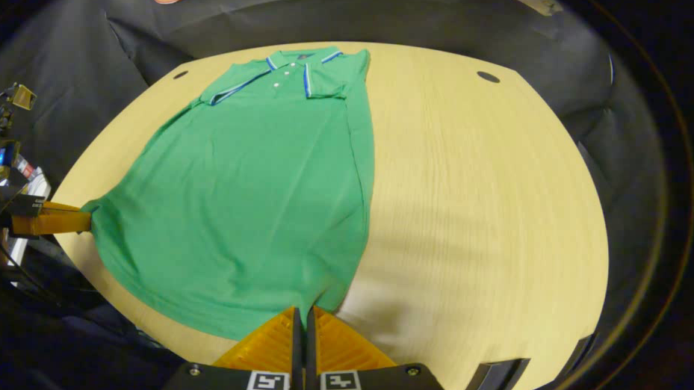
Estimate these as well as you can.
Which is nearest the camera out of the point at (x=158, y=182) and the point at (x=326, y=250)? Reply in plain English.

The point at (x=326, y=250) is closer to the camera.

How far off is the point at (x=237, y=128) from whoever took this picture? Reply in plain English.

30.6 cm.

More than 46 cm between the camera and the point at (x=284, y=119)?

no

please estimate depth for the point at (x=304, y=203)
Reply in plain English.

The point at (x=304, y=203) sits about 22.5 cm away.

Please tell me whether the point at (x=289, y=139) or the point at (x=434, y=186) is farther from the camera. Reply in plain English.

Farther: the point at (x=289, y=139)

How far is it from the point at (x=304, y=203) over to the point at (x=158, y=182)? Reply in plain English.

Just about 21.9 cm.

